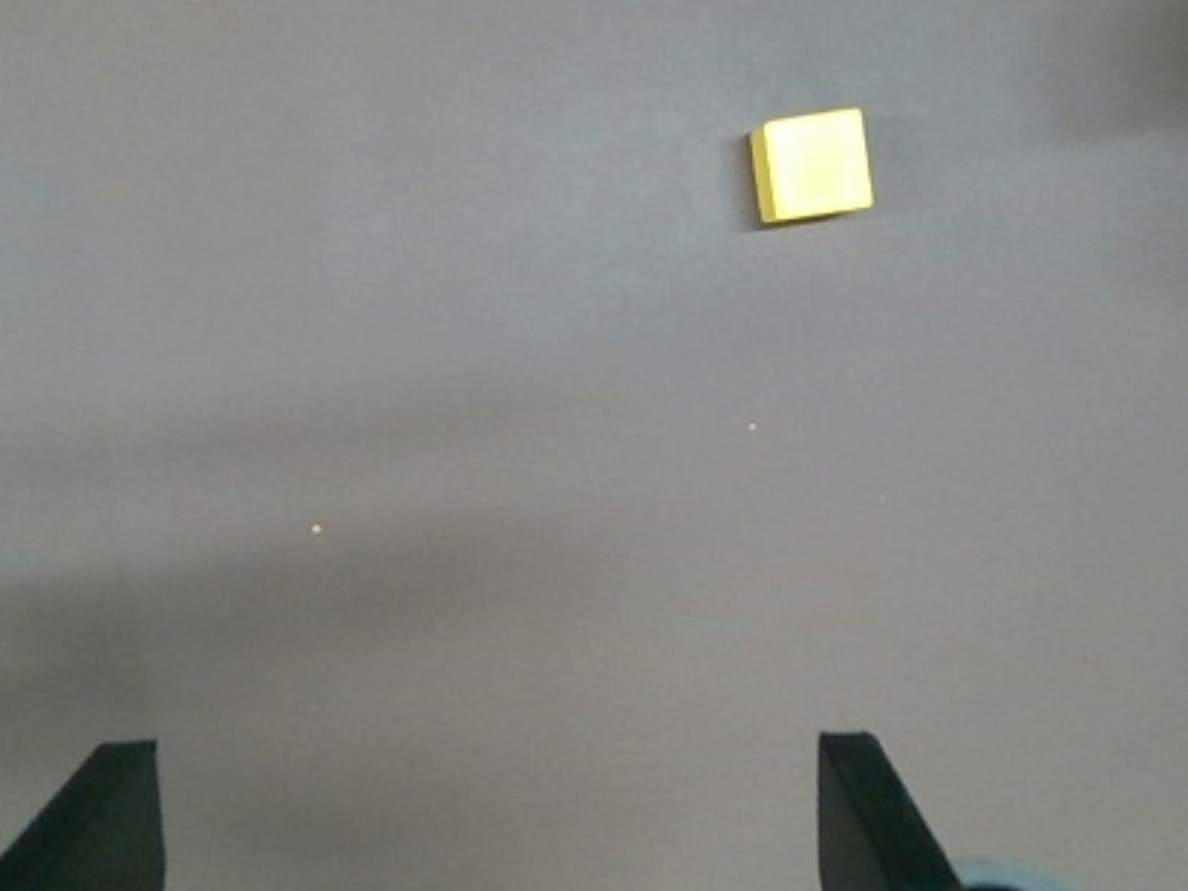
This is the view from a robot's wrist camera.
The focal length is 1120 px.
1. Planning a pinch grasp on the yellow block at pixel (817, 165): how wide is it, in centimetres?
5.8
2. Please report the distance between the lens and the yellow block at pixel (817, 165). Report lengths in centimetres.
55.2
